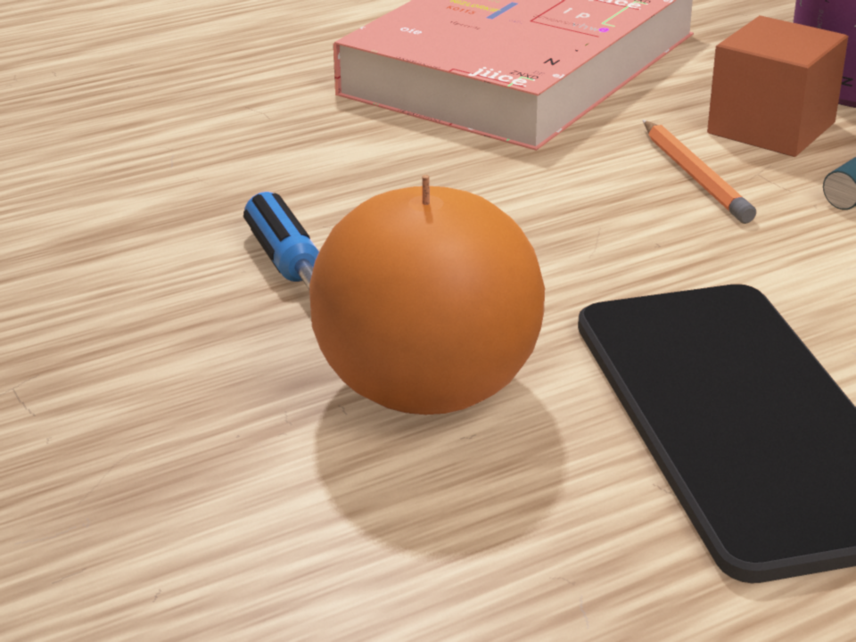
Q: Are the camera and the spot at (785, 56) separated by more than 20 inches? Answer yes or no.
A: yes
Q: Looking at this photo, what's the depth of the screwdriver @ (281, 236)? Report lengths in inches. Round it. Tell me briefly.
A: I'd estimate 24 inches.
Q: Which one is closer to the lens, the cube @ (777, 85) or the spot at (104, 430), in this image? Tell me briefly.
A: The spot at (104, 430) is in front.
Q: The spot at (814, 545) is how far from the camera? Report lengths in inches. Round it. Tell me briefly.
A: Approximately 18 inches.
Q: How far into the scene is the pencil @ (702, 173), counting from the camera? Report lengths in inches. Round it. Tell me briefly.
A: I'd say 27 inches.
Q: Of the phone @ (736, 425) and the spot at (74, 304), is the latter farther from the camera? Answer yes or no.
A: yes
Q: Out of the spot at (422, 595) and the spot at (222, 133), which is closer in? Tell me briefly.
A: Pretty sure it's the spot at (422, 595).
